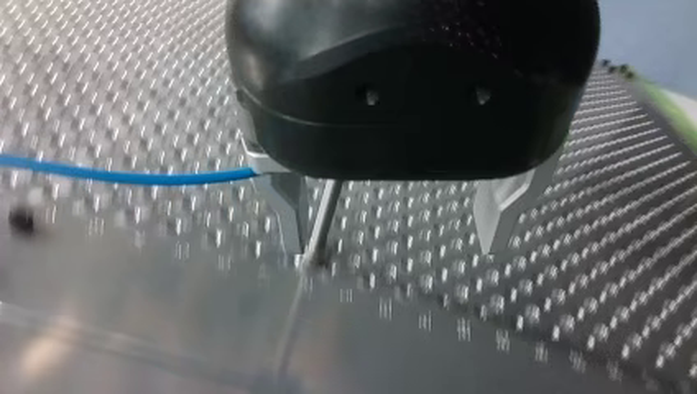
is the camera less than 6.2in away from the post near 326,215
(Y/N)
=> N.
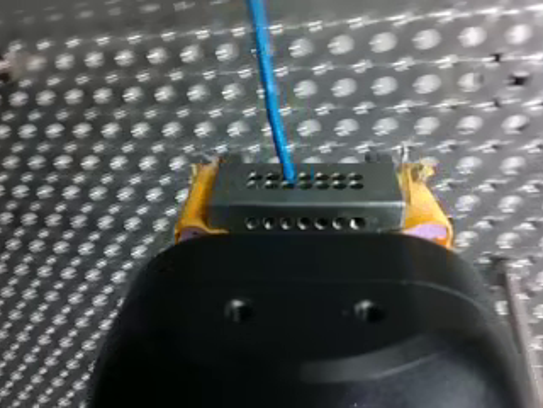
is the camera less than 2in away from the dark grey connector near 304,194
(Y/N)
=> N.
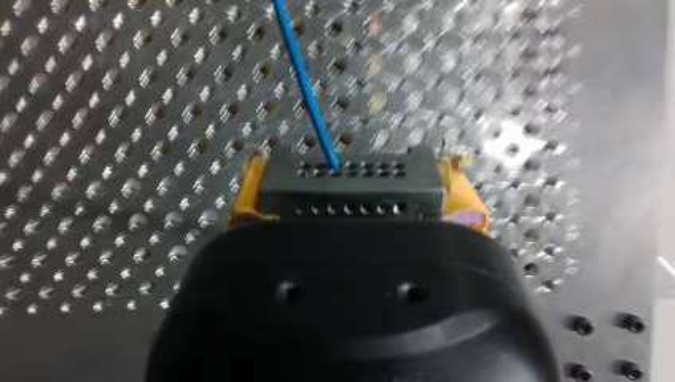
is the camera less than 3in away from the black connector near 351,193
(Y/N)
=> N.
